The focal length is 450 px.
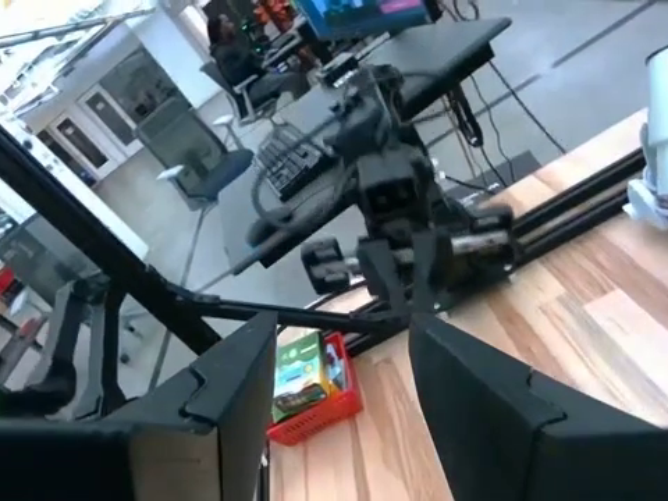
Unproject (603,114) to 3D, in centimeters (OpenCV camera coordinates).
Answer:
(125.9, -63.8, 221.7)

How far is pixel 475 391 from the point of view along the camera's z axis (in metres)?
0.075

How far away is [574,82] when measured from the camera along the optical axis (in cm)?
256.7

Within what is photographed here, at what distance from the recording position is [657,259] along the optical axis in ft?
1.769

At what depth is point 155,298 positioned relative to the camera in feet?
1.930

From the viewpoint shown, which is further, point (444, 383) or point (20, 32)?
point (20, 32)

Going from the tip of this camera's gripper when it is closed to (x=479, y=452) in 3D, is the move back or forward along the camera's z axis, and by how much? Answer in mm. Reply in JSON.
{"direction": "back", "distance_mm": 35}

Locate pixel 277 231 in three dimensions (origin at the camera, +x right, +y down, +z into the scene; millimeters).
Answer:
(-127, -42, 1004)

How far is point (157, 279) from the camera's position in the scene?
58.5cm

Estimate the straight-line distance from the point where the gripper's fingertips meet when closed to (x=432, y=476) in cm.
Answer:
45.5

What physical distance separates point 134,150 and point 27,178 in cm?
489.1

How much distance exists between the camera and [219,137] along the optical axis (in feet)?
11.049

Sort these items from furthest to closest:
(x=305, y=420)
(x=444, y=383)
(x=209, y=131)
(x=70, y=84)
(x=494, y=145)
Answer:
(x=70, y=84), (x=209, y=131), (x=494, y=145), (x=305, y=420), (x=444, y=383)

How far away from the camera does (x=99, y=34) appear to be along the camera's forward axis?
14.726 feet

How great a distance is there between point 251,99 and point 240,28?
2.755 feet

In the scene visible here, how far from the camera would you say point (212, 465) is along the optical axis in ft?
0.188

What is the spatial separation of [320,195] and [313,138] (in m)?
0.196

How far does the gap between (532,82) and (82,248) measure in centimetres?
292.6

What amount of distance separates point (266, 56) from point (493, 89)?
1.787m

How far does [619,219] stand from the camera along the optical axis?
2.007 feet

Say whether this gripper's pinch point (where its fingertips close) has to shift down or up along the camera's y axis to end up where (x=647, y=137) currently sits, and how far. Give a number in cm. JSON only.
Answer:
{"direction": "up", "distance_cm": 14.4}

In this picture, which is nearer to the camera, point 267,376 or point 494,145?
point 267,376

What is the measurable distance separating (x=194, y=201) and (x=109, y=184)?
239.3 centimetres

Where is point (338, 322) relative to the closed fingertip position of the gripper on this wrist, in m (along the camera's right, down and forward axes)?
(0.003, 0.084, 0.543)

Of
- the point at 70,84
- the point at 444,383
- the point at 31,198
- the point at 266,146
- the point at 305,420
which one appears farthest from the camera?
the point at 70,84

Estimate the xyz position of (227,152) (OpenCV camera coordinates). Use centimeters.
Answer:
(-80.5, -73.7, 336.2)

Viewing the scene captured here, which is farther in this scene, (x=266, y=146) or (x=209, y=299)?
(x=266, y=146)
